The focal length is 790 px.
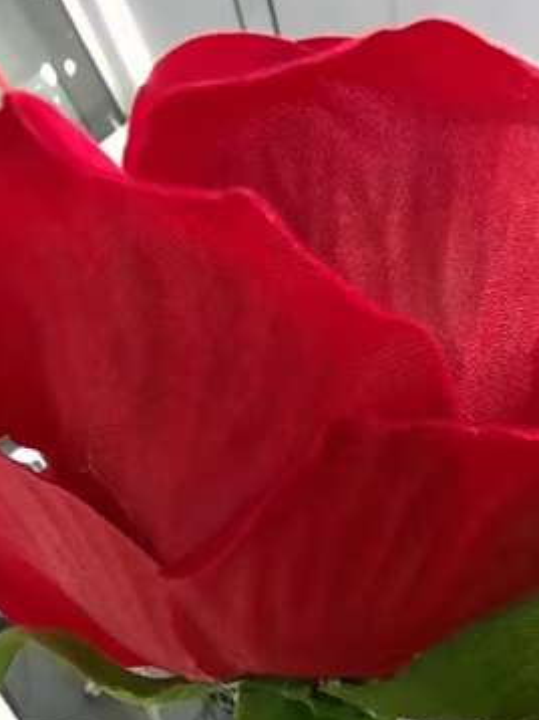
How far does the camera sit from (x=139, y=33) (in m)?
6.289

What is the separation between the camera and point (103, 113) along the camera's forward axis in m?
7.220

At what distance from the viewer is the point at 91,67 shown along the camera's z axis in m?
7.116

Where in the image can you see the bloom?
[292, 352]

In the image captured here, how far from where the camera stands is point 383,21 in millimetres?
3535

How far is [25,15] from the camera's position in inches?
267.79

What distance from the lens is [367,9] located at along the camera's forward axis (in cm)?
358.3

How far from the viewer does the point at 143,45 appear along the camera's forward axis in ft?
20.896

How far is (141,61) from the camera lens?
21.776ft
